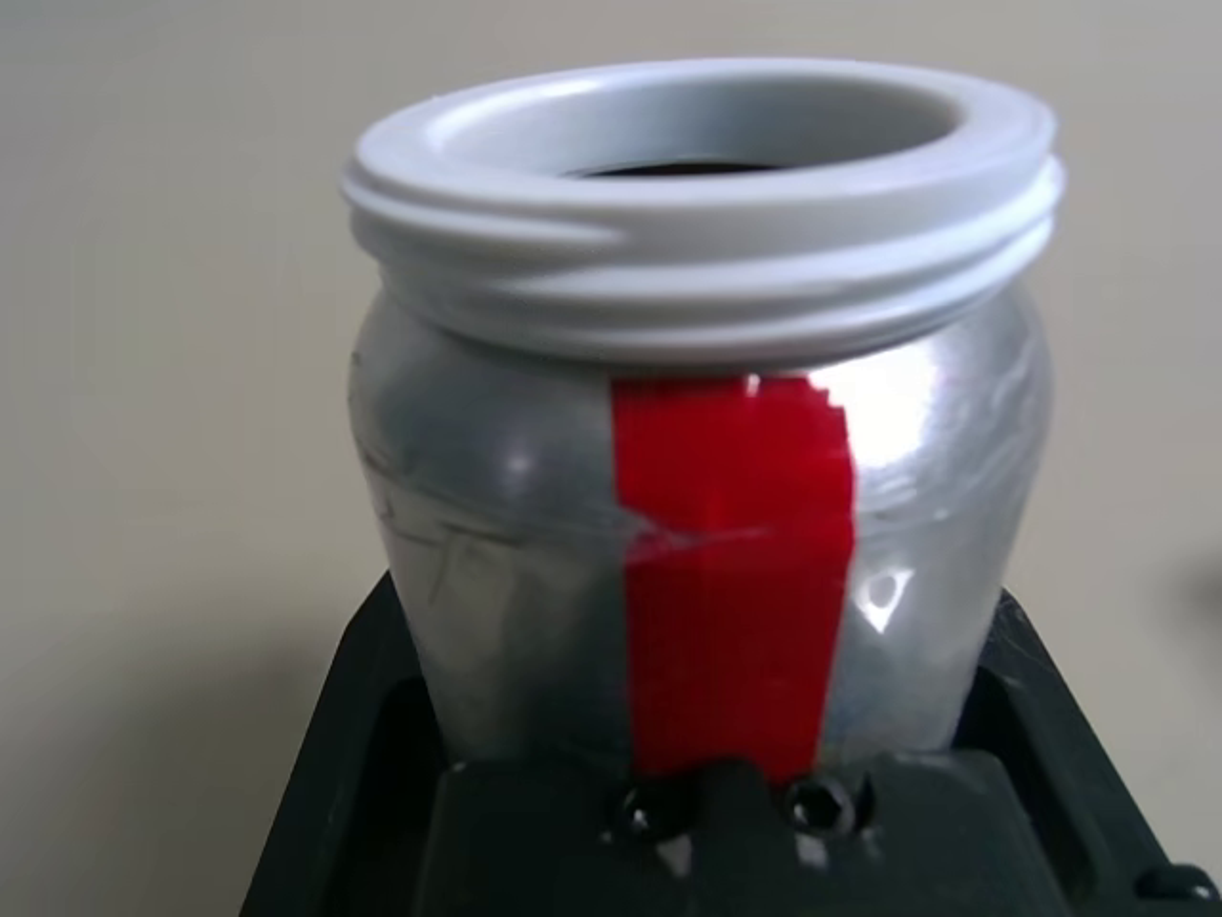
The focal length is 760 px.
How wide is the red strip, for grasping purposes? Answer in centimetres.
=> 1.7 cm.
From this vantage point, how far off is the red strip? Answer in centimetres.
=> 5.5 cm.
